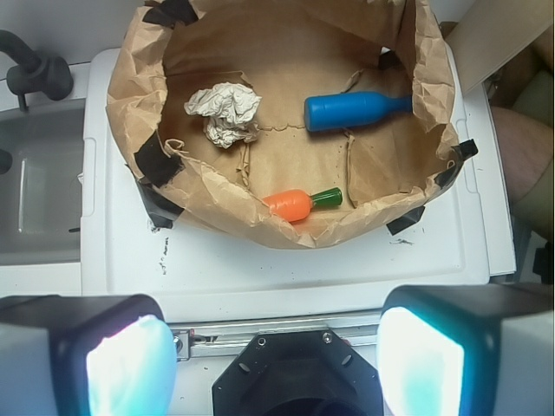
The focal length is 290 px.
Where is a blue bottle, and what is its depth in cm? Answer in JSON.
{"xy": [349, 108], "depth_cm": 26.8}
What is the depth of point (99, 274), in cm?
27.7
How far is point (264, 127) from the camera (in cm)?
29.7
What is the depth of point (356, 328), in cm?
27.0
